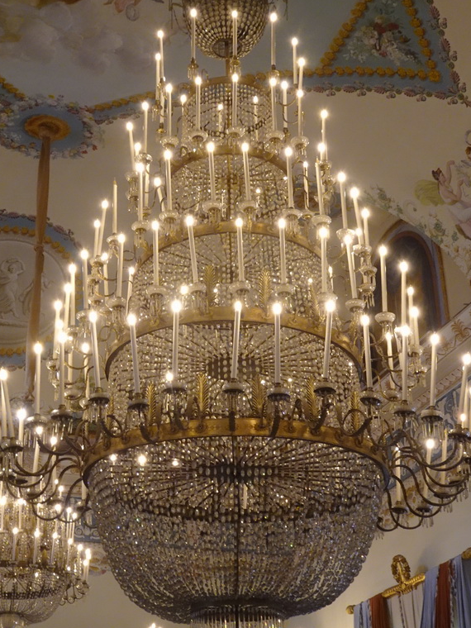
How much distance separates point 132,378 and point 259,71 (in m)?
4.53

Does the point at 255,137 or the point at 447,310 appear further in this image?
the point at 447,310

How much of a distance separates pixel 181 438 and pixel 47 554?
155 inches

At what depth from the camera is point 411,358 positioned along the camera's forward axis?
13.3 feet

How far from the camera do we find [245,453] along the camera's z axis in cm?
332

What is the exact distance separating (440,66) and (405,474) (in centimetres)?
358

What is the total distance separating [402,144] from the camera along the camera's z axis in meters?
7.89

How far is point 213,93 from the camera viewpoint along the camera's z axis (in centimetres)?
477

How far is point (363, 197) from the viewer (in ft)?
27.8

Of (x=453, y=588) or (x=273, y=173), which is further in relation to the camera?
(x=453, y=588)

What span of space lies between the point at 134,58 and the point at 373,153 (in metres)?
2.31

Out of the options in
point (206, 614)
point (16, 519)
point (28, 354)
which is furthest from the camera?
point (28, 354)

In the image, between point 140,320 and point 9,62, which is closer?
point 140,320

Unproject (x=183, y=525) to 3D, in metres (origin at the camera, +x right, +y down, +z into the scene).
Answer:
(-0.19, 0.79, 3.30)

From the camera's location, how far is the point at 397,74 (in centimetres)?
730

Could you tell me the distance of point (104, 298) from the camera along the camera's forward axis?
4013 millimetres

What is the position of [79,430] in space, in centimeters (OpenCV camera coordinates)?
(-65, 49, 369)

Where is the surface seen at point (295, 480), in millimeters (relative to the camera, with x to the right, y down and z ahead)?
(226, 629, 3358)

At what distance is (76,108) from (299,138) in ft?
14.3

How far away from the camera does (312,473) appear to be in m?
3.39

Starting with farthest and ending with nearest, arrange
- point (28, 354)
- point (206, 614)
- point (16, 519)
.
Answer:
point (28, 354)
point (16, 519)
point (206, 614)

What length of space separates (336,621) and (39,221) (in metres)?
5.20

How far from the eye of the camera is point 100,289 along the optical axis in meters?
4.51
